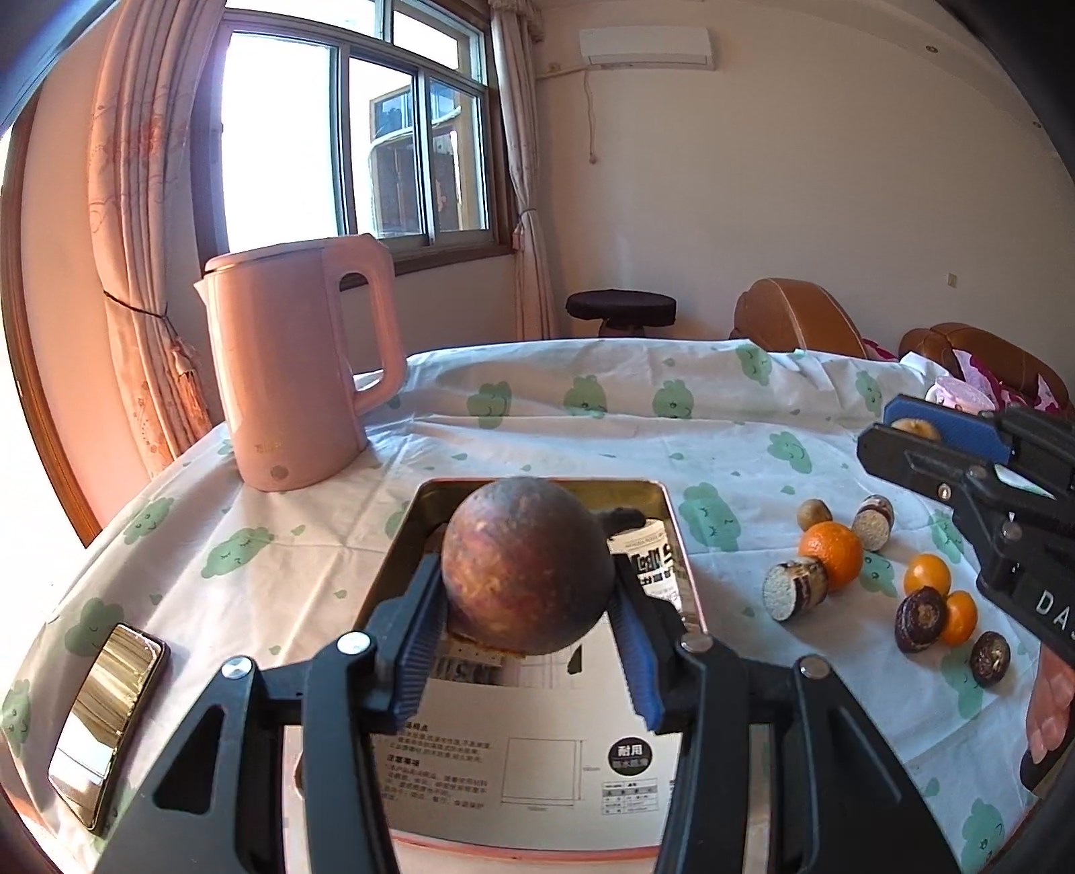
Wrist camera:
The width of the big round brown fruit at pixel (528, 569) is 0.043 m.
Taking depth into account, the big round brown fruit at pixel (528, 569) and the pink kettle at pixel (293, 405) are 0.306 m apart.
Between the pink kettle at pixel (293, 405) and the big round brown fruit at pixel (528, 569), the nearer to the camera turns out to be the big round brown fruit.
